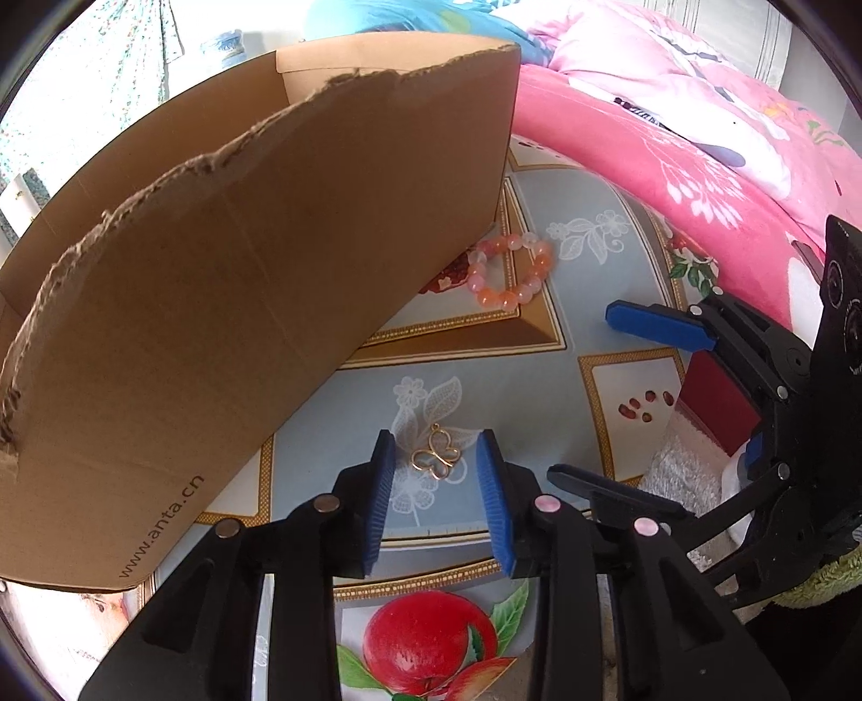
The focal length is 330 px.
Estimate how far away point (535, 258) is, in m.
0.173
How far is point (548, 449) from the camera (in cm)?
12.8
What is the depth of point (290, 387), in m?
0.121
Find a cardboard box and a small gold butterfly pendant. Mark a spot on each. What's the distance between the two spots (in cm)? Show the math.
Cardboard box: pixel (306, 222), depth ≈ 8.0 cm
Small gold butterfly pendant: pixel (441, 463), depth ≈ 12.6 cm
Gap across the image ≈ 8.6 cm
Depth gap = 12.6 - 8.0 = 4.6 cm
Straight-line distance = √(gap across the image² + depth gap²) = √(8.6² + 4.6²) = 9.8 cm
